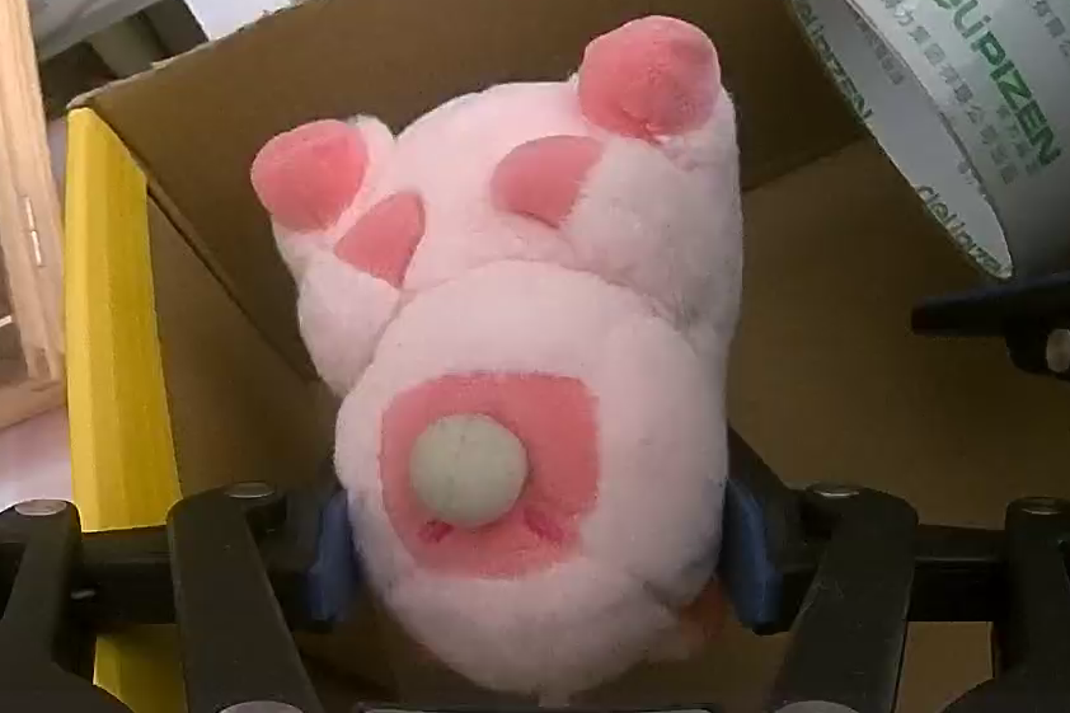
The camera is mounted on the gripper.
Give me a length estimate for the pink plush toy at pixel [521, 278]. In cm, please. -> 7.7 centimeters.
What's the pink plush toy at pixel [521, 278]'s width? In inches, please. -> 2.1 inches.
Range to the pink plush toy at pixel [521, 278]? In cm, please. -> 11.4 centimeters.
